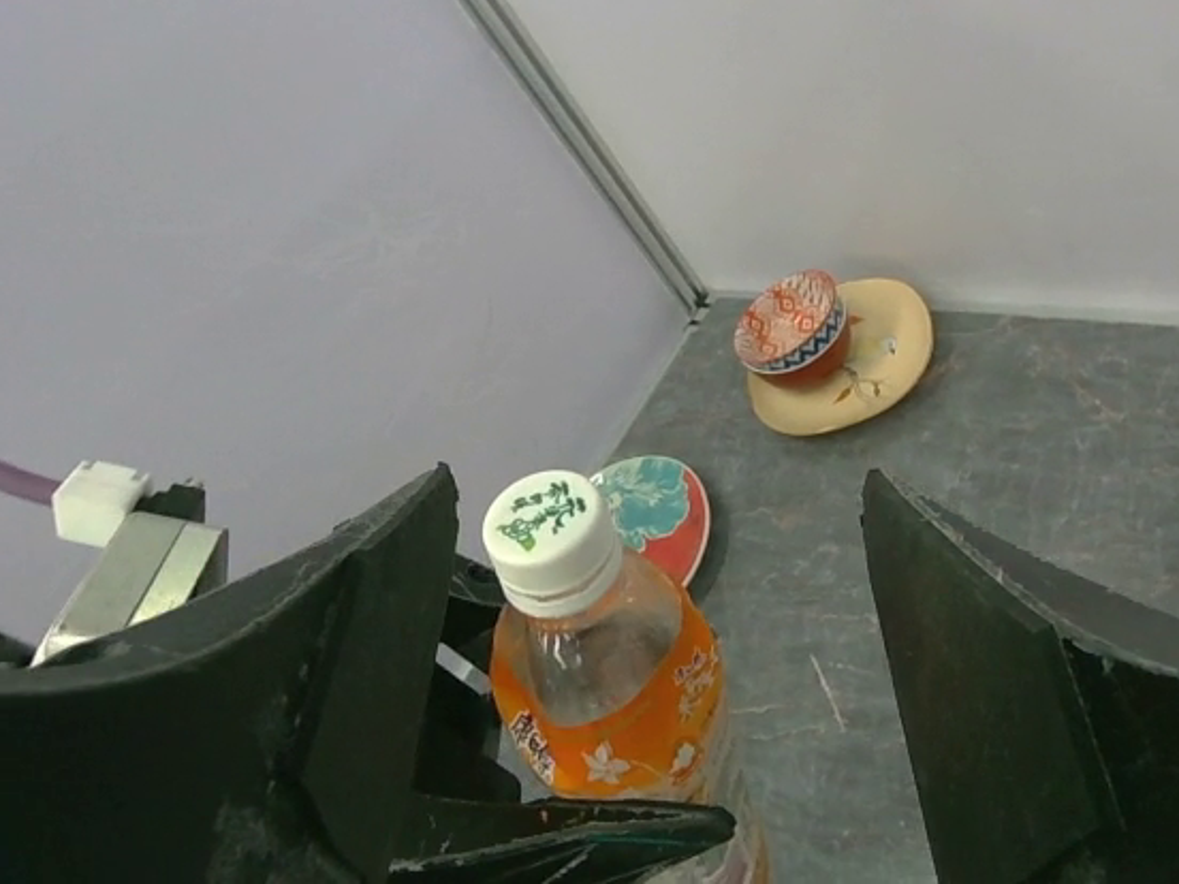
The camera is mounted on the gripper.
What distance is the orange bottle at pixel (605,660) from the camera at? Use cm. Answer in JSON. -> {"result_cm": 20.9}
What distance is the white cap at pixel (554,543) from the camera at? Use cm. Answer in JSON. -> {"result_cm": 18.9}
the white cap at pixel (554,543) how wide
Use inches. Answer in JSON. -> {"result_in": 1.1}
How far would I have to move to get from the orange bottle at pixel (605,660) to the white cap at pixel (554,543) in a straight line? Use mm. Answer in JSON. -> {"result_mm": 41}
